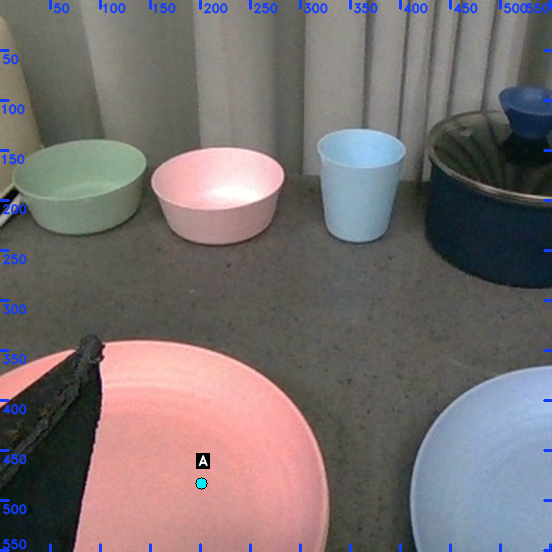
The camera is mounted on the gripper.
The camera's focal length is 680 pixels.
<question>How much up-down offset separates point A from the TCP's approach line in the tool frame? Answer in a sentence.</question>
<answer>Offset is 24.2 cm down.</answer>
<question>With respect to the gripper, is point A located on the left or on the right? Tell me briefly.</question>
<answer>Confirmed: left.</answer>
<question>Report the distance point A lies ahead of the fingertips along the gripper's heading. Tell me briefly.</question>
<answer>Close to 17.1 cm.</answer>
